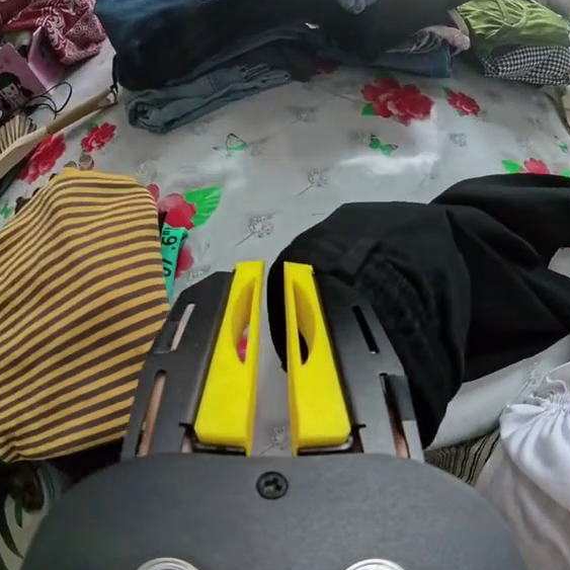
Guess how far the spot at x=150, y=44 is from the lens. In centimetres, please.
29.9 cm
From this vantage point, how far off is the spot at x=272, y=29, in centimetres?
37.3 cm
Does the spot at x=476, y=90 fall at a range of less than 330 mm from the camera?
No
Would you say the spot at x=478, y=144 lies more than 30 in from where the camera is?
No
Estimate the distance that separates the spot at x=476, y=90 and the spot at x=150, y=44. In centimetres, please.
66.3 cm
